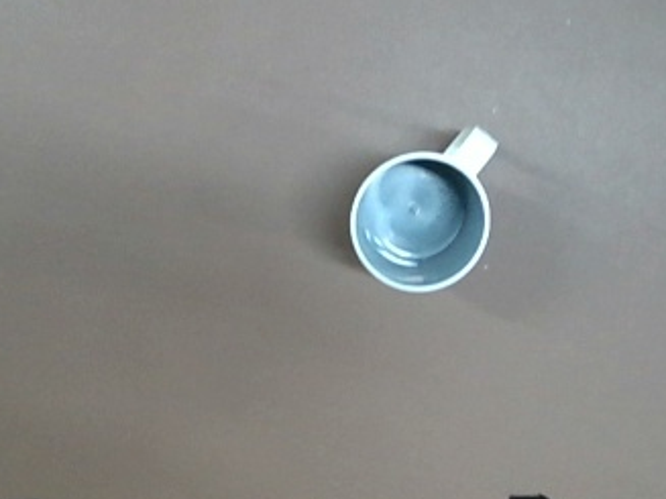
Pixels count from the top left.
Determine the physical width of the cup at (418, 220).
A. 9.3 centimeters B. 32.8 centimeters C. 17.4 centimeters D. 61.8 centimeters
A
